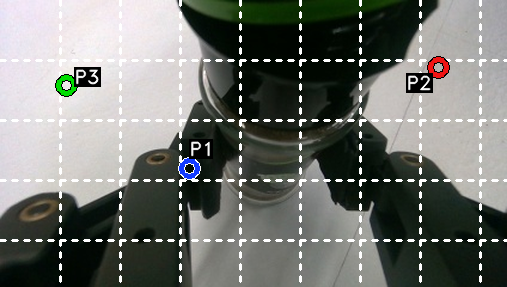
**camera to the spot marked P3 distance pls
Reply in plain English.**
Somewhere near 15.2 cm.

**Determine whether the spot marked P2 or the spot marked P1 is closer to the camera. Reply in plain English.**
I'd say the spot marked P1.

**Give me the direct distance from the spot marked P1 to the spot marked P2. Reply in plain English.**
It comes to 17.6 cm.

